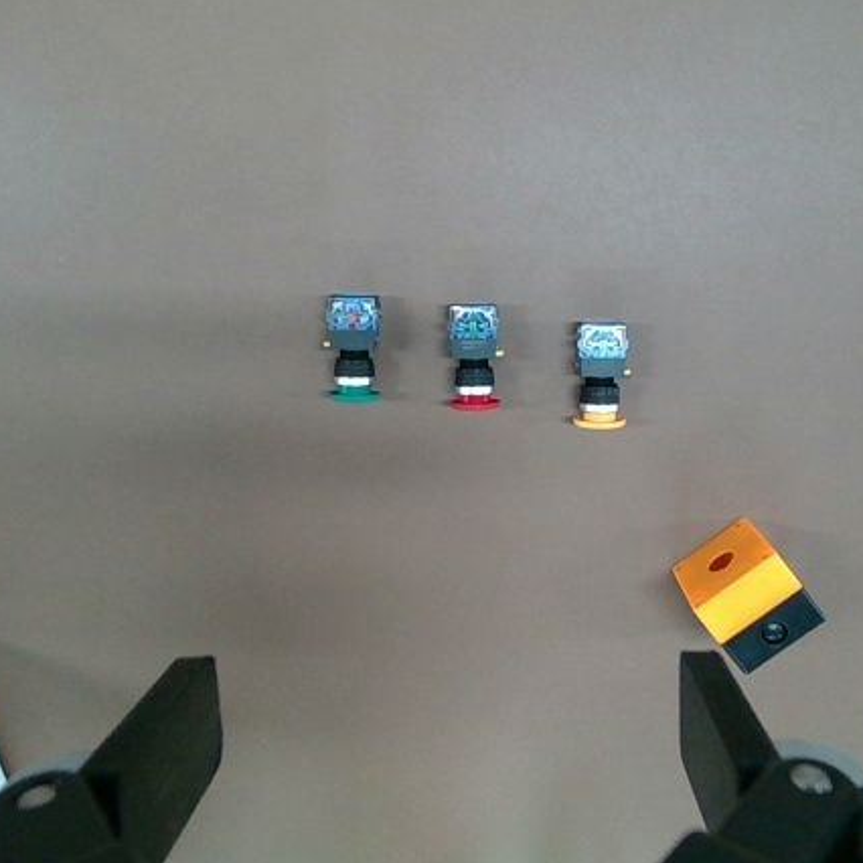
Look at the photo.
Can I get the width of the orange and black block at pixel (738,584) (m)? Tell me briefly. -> Maybe 0.072 m.
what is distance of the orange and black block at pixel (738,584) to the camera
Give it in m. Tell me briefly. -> Looks like 0.546 m.
